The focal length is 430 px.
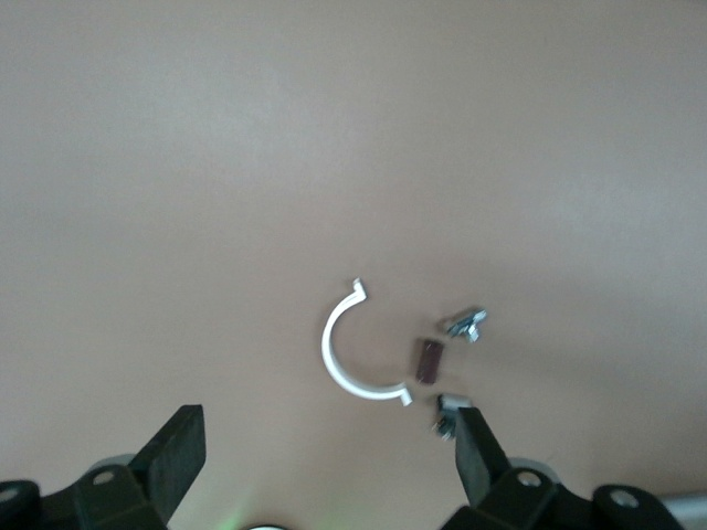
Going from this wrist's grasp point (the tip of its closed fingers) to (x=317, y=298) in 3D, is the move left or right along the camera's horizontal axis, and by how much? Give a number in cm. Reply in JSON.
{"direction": "left", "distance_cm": 4.8}

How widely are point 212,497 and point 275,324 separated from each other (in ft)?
1.065

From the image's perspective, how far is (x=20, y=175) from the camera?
2.039 ft

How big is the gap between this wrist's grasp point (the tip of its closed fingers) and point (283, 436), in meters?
0.562

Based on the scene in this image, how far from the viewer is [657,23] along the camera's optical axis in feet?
1.788

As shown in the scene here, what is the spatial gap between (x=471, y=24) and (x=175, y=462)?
1.990 ft

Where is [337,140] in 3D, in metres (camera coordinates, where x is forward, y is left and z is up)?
(0.591, 0.027, 0.178)

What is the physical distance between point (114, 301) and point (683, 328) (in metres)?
0.845

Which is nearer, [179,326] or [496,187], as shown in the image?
[496,187]

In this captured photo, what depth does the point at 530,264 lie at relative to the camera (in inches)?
23.91

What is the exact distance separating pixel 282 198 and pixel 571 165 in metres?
0.402

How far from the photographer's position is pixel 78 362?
0.672m

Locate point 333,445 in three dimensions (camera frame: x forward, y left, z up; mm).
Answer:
(676, 38, -278)

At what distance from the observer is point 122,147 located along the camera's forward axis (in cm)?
60.7

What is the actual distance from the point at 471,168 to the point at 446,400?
337 mm

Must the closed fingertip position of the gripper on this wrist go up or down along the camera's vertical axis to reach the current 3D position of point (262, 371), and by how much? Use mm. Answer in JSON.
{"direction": "down", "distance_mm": 95}

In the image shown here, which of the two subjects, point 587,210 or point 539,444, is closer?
point 587,210

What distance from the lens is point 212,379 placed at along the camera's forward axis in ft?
2.182

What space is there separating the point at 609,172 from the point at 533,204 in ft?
0.359

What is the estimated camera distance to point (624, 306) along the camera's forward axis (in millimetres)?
612

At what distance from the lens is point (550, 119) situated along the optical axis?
0.572 metres

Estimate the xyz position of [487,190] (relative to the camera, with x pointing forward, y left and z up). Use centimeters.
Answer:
(59.3, -18.1, 11.0)

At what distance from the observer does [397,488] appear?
2.244 feet

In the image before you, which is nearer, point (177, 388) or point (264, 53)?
point (264, 53)

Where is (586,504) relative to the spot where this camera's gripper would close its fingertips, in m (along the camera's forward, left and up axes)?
(-0.060, -0.066, 0.005)
